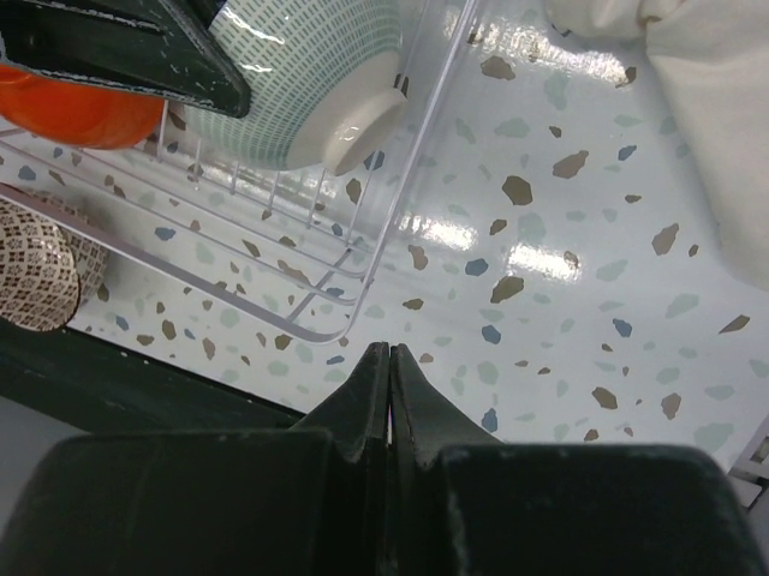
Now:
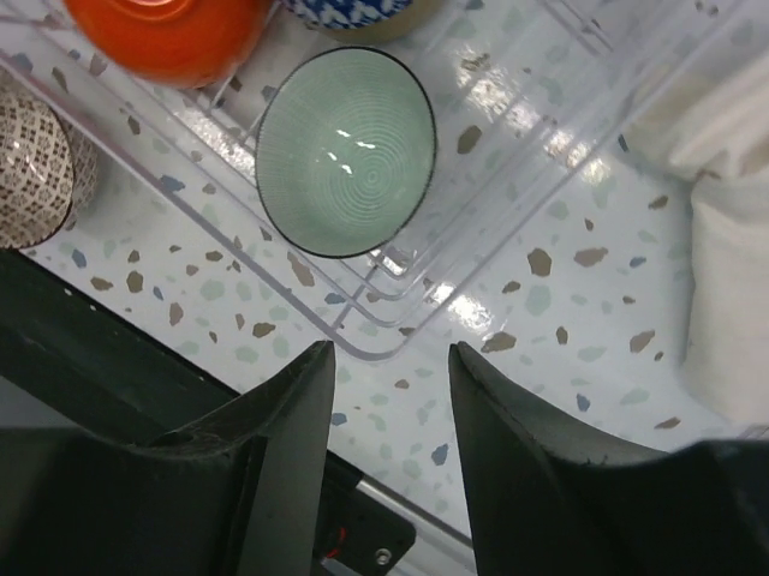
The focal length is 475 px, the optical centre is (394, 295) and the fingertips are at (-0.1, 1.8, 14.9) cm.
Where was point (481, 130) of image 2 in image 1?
[406, 76]
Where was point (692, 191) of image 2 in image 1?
[646, 48]
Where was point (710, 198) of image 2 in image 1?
[664, 47]
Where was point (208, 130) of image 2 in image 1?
[176, 175]
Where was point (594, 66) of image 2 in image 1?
out of view
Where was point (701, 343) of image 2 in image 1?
[725, 220]
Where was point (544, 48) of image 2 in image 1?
out of view
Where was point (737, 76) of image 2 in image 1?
out of view
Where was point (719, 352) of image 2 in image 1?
[748, 221]
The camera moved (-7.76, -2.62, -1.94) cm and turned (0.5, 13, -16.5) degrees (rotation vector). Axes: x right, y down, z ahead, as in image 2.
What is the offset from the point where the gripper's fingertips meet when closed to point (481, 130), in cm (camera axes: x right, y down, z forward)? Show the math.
In image 1: (406, 76)
Lens distortion: small
With the camera's turn undone = (406, 76) rotated by (-0.5, -13, 16.5) degrees = (361, 77)
Shift in x = 361 − 481 = -120 px
Pixels from centre = 361 − 394 = -33 px
Depth = (focal length × move right − pixels from centre × move ahead) / shift = (475 × (-7.76) − (-33) × (-1.94)) / (-120) = (-3686 − 64.02) / (-120) = -3750.02 / (-120) = 31.3 cm
Right of the camera = (x − centre x) × depth / focal length = (481 − 394) × 31.3 / 475 = 5.7 cm
Down from the camera = (y − centre y) × depth / focal length = (130 − 295) × 31.3 / 475 = -10.9 cm
From the fingertips = (right, down, depth) − fingertips = (5.7, -10.9, 31.3) − (-0.1, 1.8, 14.9) = (5.8, -12.7, 16.4) cm
Between the fingers? no
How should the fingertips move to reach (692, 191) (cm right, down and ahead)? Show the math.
In image 1: (646, 48)
Lens distortion: small
With the camera's turn undone = (646, 48) rotated by (-0.5, -13, 16.5) degrees = (572, 136)
Shift in x = 572 − 692 = -120 px
Pixels from centre = 572 − 394 = 178 px
Depth = (focal length × move right − pixels from centre × move ahead) / shift = (475 × (-7.76) − 178 × (-1.94)) / (-120) = (-3686 − (-345.32)) / (-120) = -3340.68 / (-120) = 27.8 cm
Right of the camera ≈ 17.8 cm
Down from the camera ≈ -6.2 cm
From the fingertips = (right, down, depth) − fingertips = (17.8, -6.2, 27.8) − (-0.1, 1.8, 14.9) = (17.9, -8.0, 12.9) cm
Between the fingers? no
